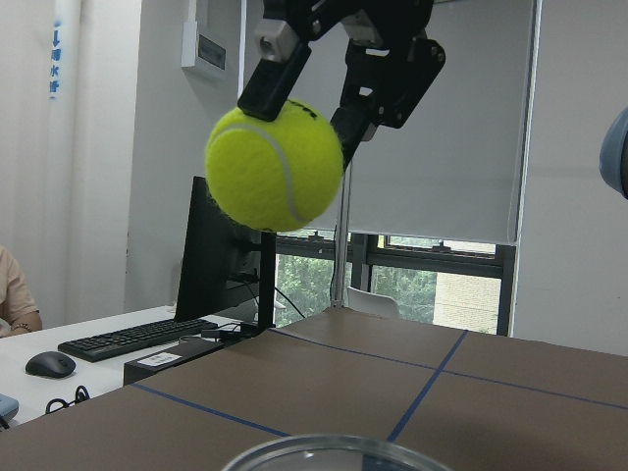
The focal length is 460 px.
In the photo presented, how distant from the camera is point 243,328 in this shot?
1.410 metres

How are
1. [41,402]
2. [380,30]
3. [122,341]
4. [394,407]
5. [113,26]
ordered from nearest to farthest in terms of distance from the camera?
[380,30]
[394,407]
[41,402]
[122,341]
[113,26]

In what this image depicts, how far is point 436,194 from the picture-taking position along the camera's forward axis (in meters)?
2.521

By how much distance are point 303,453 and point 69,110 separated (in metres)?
2.357

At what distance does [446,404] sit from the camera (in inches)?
28.48

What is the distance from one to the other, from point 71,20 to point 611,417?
2705 millimetres

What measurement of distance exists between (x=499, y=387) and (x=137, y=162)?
1.987 metres

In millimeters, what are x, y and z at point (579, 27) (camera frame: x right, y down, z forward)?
(1216, -961, 2076)

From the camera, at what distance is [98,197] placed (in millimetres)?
2306

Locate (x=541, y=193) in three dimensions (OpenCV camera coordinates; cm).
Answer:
(107.0, -20.6, 214.6)

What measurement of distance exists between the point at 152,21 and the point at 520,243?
6.961 ft

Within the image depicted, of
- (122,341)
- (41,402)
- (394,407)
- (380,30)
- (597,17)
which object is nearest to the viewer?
(380,30)

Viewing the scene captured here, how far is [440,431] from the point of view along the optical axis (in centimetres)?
62.8

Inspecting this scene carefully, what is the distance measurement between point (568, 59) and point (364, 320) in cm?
169.8

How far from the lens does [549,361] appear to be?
3.285 ft

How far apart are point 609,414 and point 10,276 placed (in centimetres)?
179.1

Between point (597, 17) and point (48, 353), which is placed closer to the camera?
point (48, 353)

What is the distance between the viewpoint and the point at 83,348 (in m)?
1.109

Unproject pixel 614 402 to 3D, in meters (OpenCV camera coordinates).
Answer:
(0.515, 0.284, 0.776)

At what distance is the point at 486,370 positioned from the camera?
90.6 centimetres

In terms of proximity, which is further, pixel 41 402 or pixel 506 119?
pixel 506 119

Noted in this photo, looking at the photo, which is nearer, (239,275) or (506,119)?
(239,275)

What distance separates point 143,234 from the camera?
2.318 meters
